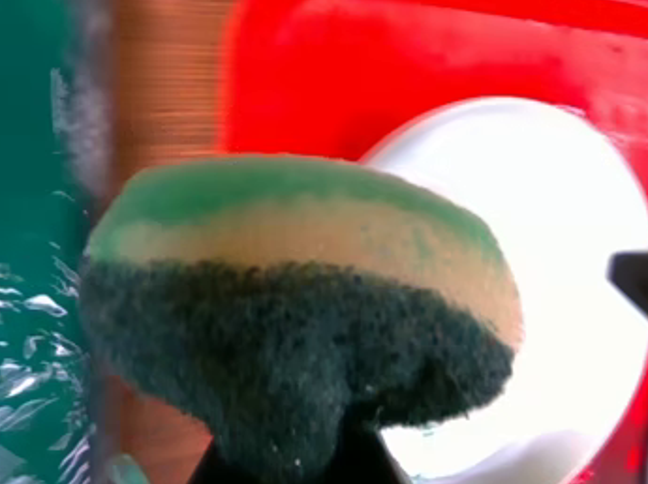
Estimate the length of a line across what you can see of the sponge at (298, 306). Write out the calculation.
Actual span ≈ 4.3 cm
Endpoints: (205, 421), (400, 181)
Span in the image = √((400 - 205)² + (421 - 181)²) = 309 px
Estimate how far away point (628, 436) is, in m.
0.32
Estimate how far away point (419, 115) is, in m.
0.25
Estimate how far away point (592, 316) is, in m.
0.29
